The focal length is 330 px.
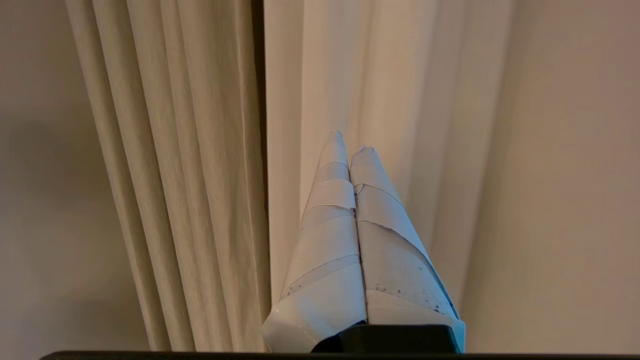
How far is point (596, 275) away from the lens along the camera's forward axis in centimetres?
30.4

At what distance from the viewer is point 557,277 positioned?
1.072ft

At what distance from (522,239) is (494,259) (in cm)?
4.3

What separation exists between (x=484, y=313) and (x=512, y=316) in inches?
1.25

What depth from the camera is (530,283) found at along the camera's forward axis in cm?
34.8

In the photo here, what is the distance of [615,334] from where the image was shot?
0.31 meters

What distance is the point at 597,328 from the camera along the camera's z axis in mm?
319

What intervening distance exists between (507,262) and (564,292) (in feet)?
0.19

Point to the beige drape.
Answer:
(189, 175)

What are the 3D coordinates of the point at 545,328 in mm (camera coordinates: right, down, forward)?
(250, 157, 354)

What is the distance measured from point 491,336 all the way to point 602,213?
210mm

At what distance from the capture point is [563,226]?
303 mm

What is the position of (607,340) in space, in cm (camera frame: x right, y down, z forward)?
(28.5, 15.3, 31.6)

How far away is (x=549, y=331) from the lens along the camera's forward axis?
353 millimetres

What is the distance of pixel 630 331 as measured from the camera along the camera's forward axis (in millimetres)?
301
